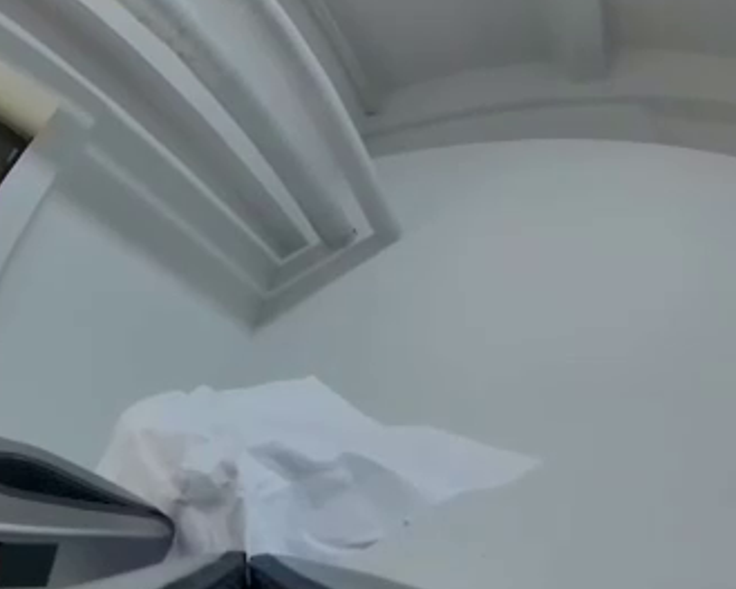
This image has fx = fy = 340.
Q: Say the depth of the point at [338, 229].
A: 144.5 cm
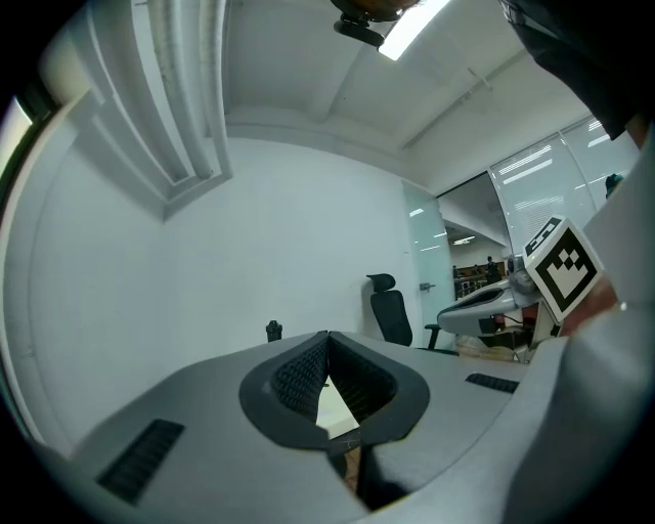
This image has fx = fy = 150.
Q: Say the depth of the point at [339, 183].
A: 153.3 cm
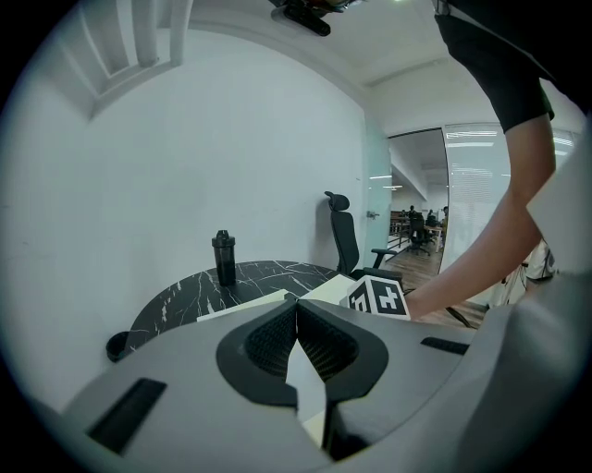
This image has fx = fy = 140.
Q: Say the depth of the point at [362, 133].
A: 151.0 cm
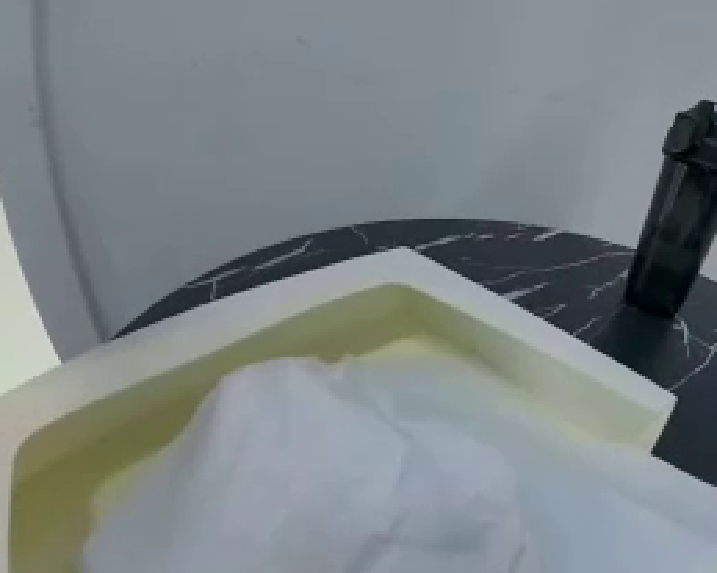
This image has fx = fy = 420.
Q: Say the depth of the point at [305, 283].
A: 29.9 cm
